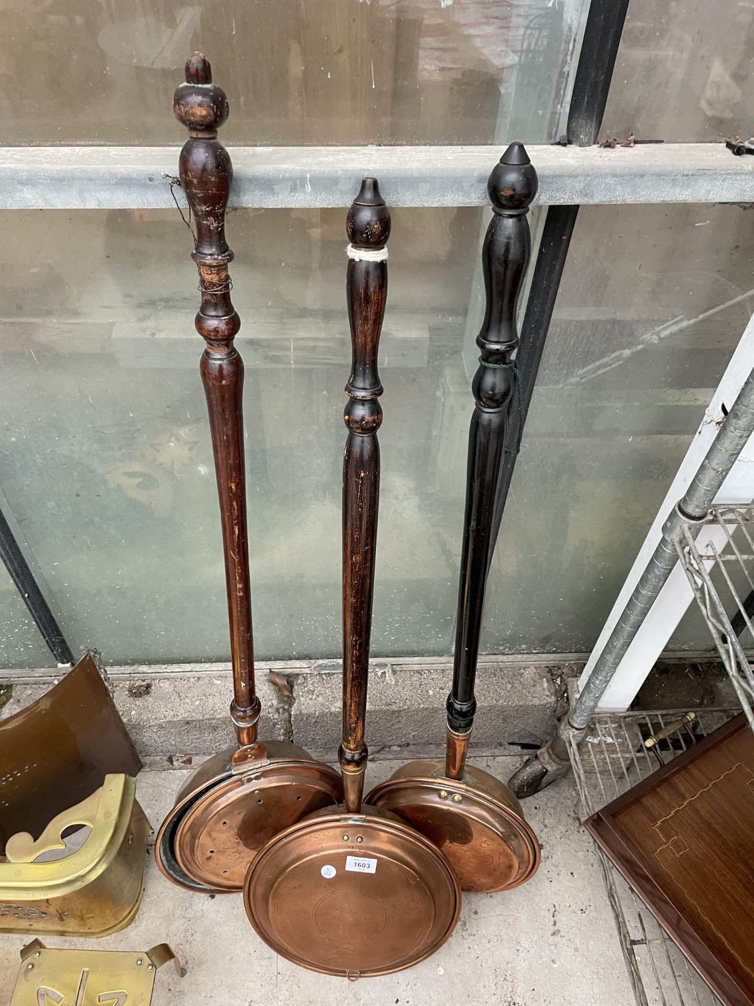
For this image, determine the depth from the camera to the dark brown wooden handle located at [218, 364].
Around 0.999 m.
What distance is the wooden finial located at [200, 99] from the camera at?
Its depth is about 0.854 m.
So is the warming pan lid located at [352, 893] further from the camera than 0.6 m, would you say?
Yep
